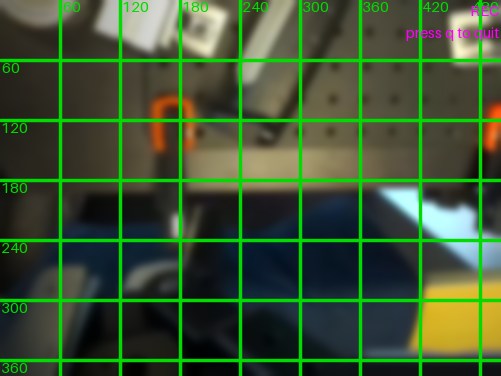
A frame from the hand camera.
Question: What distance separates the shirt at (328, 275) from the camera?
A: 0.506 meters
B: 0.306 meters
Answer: A

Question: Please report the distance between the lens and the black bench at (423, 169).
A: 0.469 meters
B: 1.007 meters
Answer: A

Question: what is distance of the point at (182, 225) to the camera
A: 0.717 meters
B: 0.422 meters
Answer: B

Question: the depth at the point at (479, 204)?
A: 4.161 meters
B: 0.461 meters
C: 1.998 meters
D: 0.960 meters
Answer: B

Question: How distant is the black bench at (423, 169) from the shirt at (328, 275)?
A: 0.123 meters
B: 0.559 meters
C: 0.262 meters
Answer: A

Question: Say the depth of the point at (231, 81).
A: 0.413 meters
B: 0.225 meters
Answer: A

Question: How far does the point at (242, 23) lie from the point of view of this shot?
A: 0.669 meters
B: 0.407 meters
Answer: B

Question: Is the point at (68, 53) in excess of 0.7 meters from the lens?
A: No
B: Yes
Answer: A

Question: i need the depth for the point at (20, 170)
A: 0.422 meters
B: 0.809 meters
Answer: A

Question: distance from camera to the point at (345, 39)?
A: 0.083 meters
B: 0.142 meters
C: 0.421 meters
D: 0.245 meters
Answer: C

